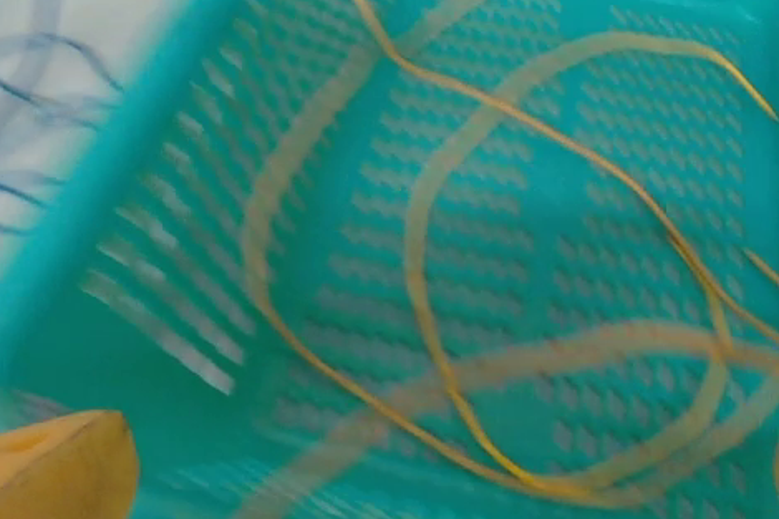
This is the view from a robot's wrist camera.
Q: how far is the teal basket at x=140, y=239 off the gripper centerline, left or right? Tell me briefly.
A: Probably 0.089 m left.
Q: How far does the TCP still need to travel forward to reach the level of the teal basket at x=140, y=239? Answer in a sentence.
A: The teal basket at x=140, y=239 is 0.092 m ahead.
